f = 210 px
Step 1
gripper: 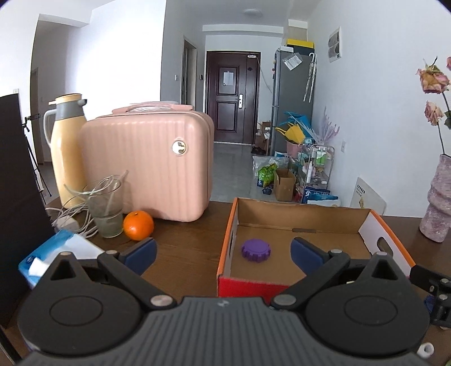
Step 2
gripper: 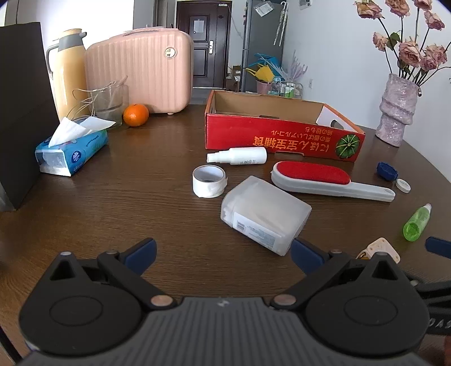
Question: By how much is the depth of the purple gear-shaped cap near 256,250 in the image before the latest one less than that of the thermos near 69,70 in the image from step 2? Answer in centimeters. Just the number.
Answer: 5.6

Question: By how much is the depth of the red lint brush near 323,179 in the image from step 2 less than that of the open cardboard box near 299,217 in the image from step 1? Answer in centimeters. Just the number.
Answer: 15.5

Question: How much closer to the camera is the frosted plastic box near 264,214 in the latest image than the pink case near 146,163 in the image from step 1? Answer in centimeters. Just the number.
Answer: 18.9

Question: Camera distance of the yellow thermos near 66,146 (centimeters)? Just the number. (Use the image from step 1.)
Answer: 41.8

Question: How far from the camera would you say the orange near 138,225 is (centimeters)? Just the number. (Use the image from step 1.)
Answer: 37.6

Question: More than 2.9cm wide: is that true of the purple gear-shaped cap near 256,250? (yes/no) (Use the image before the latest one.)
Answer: yes

